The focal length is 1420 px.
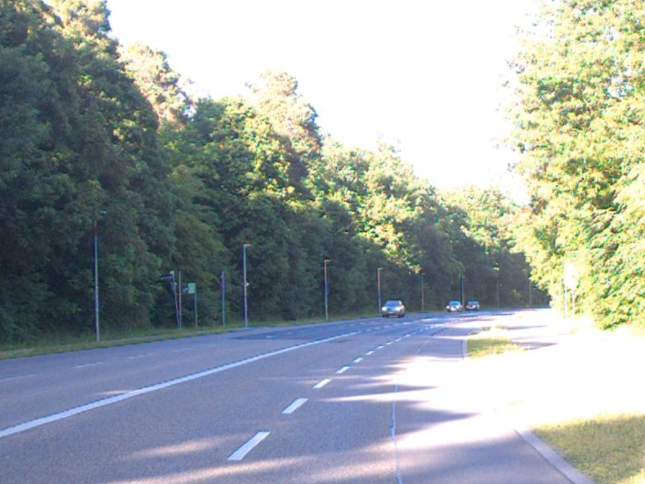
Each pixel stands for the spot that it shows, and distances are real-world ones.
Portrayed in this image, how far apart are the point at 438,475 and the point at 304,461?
1.61 m

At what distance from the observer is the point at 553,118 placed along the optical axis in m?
57.7

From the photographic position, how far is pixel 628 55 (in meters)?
54.2

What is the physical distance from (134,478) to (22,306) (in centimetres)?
4671

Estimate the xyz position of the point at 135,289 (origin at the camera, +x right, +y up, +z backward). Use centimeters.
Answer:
(-904, -219, -6919)

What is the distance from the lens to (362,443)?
15654mm

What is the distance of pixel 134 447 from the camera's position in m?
14.9

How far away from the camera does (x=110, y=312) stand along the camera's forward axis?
72.5 metres

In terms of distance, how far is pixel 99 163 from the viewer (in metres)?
56.4

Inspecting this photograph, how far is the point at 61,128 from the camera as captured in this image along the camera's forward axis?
53.5 metres

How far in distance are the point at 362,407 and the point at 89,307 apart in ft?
147

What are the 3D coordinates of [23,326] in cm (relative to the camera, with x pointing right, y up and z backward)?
(-1204, -328, -5766)

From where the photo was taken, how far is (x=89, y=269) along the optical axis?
62.1 m

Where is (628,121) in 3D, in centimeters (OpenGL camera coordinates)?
(1201, 448, -5559)

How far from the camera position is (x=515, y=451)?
15.0m
